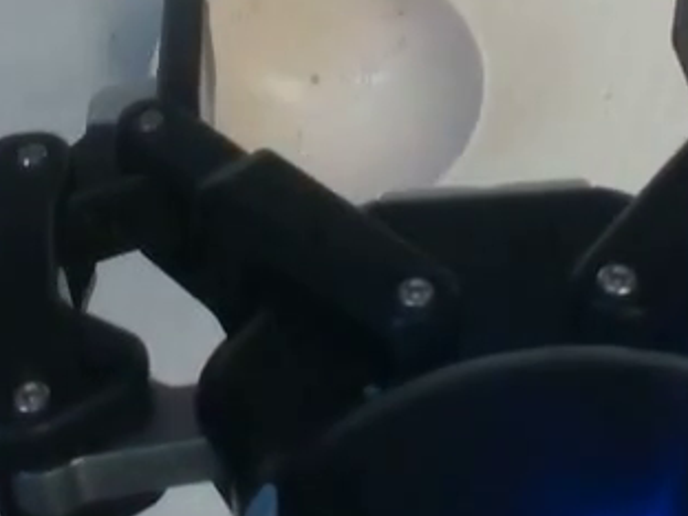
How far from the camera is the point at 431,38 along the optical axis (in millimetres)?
498

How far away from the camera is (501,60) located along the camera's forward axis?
51.6 centimetres

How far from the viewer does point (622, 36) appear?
511 mm

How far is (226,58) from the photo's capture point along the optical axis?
49.9cm

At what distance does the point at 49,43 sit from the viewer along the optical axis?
507mm

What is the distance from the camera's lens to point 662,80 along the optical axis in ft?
1.719

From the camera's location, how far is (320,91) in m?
0.515

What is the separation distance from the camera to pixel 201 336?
606 millimetres

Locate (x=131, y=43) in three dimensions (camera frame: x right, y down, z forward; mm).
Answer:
(-82, -83, 507)

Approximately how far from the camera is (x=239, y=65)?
502 mm
